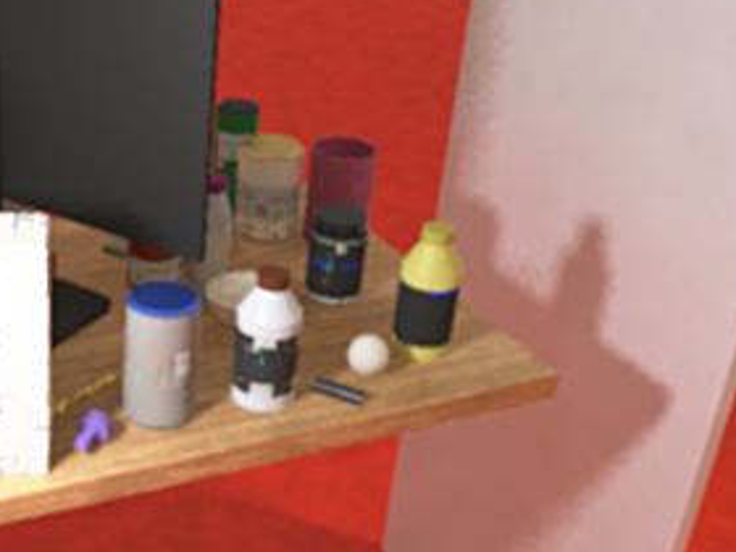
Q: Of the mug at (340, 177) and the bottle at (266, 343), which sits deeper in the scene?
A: the mug
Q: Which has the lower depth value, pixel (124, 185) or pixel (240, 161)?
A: pixel (124, 185)
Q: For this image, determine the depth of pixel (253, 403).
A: 1.18 m
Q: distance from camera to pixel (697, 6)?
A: 1.40 m
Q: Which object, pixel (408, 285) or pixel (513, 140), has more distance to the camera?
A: pixel (513, 140)
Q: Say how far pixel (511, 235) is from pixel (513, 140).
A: 0.12 m
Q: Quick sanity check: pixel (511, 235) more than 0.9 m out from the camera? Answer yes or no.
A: yes
